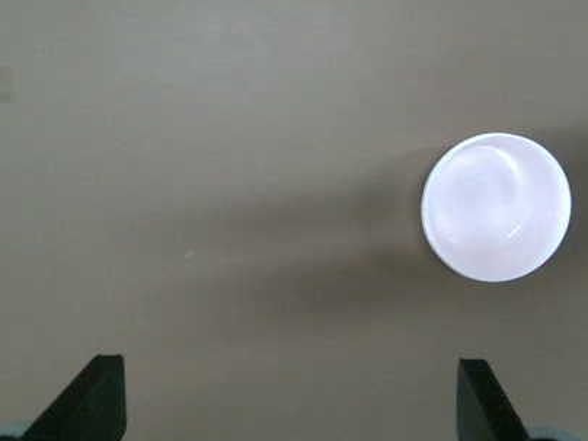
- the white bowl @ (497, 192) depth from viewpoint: 0.488 m
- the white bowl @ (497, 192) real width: 0.126 m
